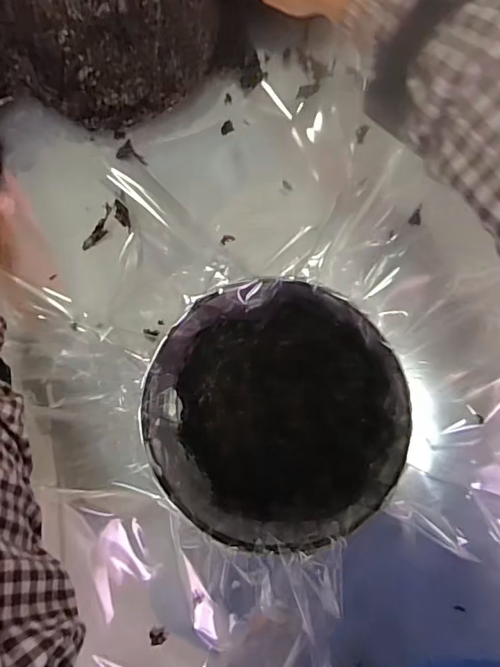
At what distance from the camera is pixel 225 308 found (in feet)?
1.252

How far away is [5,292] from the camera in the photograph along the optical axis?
0.491 meters

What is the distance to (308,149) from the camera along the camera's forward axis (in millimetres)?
493

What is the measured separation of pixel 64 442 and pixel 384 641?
34.5 centimetres

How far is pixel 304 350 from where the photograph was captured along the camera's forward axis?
44.1 centimetres

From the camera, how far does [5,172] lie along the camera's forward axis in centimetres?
50.9

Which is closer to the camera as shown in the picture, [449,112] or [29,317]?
[449,112]

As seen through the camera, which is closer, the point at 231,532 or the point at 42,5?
the point at 231,532

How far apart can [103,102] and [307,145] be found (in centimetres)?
19.3

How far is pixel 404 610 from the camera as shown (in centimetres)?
47.0

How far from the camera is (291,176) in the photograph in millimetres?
503

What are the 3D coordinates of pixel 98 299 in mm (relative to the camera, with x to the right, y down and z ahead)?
(-142, -32, 482)

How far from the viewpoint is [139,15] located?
0.437 m

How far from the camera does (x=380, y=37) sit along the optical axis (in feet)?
0.907

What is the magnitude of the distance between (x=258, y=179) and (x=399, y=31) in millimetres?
245

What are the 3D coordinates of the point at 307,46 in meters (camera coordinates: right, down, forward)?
(0.052, -0.258, 0.463)

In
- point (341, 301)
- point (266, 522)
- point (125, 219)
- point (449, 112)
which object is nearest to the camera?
point (449, 112)

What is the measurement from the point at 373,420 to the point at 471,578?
0.601ft

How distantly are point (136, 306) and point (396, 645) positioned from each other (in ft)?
1.260

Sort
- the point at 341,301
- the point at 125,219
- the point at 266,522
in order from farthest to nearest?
the point at 125,219 > the point at 266,522 > the point at 341,301

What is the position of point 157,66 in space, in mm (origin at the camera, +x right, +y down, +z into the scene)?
(-82, -238, 459)

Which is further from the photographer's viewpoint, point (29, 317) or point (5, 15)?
point (29, 317)

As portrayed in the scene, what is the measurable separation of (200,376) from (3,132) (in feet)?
1.004
